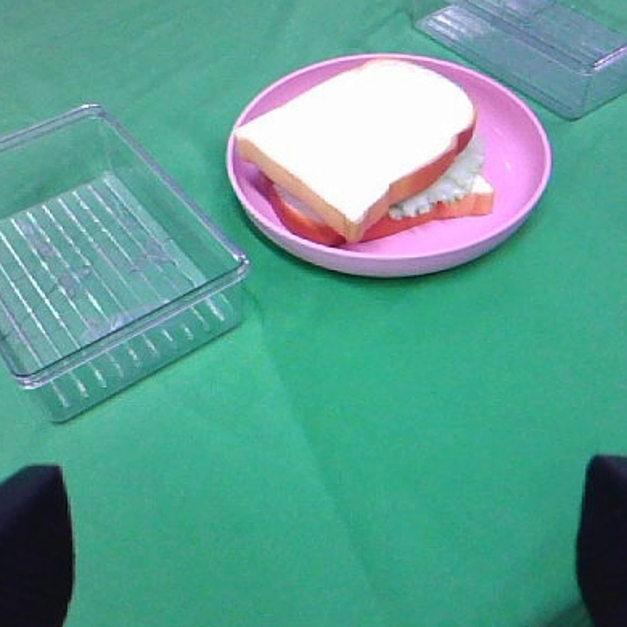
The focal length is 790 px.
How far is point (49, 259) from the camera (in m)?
0.50
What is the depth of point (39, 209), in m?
0.54
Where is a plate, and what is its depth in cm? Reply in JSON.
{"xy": [430, 246], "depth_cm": 49.3}
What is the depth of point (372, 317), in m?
0.47
